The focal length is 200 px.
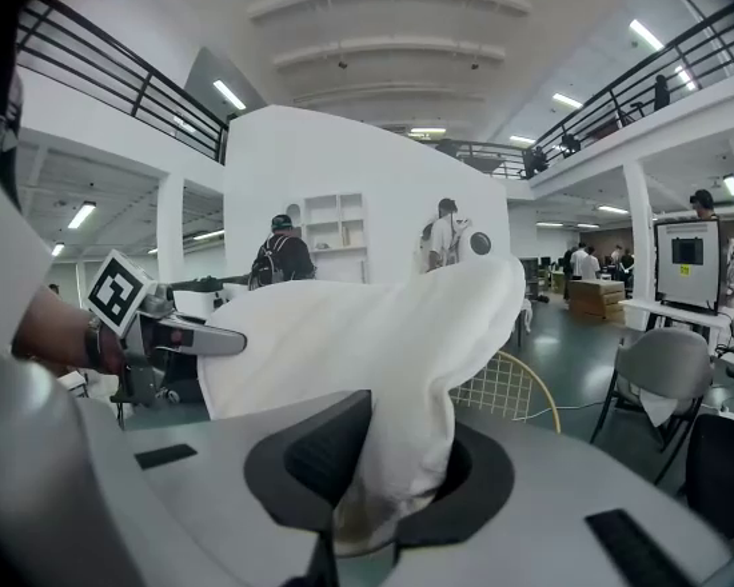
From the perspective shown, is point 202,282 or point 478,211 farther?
point 478,211

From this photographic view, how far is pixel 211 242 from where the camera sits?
4.757m

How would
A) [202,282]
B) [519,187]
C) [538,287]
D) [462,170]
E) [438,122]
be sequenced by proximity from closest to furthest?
[202,282] < [462,170] < [519,187] < [538,287] < [438,122]

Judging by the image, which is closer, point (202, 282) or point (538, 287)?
point (202, 282)

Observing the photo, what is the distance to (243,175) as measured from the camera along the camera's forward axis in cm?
243.9

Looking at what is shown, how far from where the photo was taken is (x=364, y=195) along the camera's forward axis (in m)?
2.361

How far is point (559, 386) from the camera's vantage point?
1131 mm

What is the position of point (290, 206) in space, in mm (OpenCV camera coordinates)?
(-951, -1068, 2319)

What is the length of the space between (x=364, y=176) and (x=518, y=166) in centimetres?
415.2

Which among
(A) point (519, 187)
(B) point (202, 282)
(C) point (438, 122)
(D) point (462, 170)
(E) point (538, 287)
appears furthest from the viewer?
(C) point (438, 122)

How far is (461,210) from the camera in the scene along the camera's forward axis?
2293 millimetres

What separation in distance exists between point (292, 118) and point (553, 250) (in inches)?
291.52

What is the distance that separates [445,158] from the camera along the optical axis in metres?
2.217

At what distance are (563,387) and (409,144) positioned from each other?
10.141 ft

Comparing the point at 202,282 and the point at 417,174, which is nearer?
the point at 202,282

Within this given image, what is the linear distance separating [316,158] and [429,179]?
147.1 centimetres

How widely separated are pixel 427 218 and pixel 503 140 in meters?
6.402

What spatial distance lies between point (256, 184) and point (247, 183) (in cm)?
16.8

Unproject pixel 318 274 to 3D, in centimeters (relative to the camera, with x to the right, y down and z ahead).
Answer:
(-61.6, -24.4, 252.7)

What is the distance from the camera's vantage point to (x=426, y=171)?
7.425 feet

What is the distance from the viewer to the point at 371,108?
15.950 feet

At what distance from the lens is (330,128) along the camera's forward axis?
2271 mm

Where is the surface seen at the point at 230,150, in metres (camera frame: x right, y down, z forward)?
(-2.108, -2.157, 2.403)
